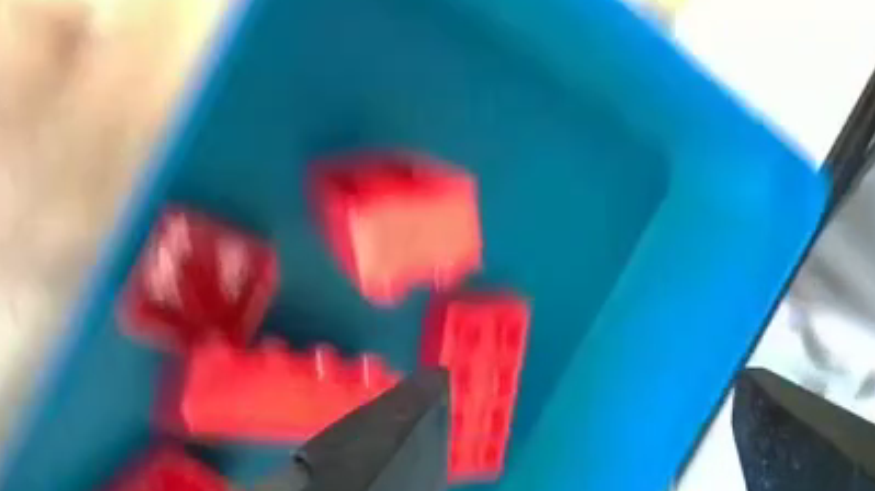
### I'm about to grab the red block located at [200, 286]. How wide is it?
approximately 3.6 centimeters

